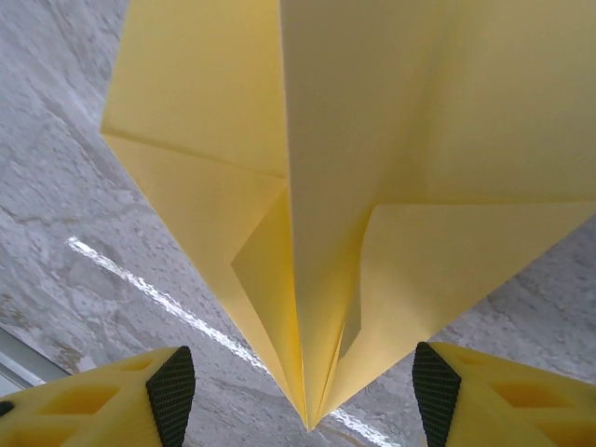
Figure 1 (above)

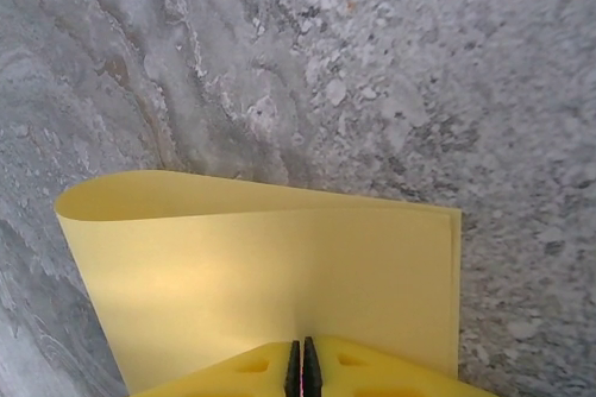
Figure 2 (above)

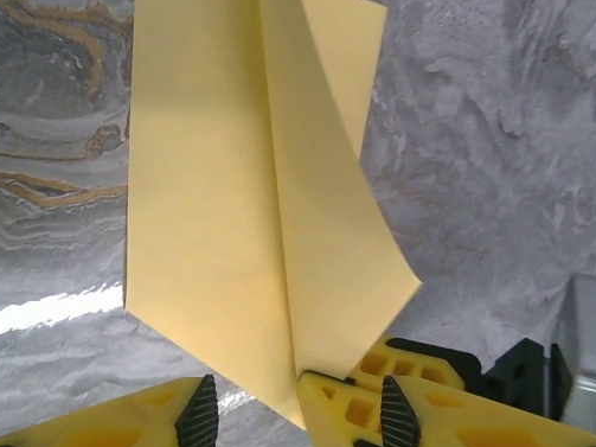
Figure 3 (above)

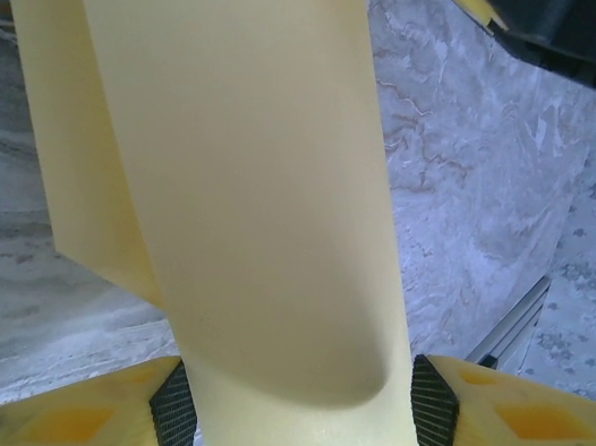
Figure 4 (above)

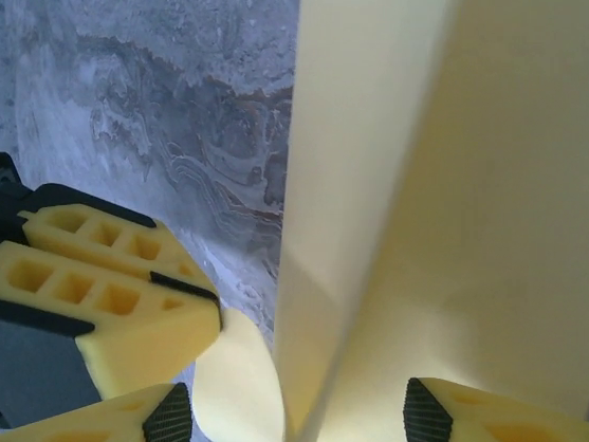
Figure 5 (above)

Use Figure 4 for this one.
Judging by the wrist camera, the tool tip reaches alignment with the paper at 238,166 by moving up.
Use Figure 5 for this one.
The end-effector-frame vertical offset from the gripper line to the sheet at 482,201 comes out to 4.1 cm up.
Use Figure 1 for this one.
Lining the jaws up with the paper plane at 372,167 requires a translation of 1.8 cm to the right and 4.5 cm up.
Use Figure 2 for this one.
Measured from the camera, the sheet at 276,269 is 8.8 cm away.
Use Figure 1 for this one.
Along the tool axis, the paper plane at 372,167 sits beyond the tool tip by 2.2 cm.
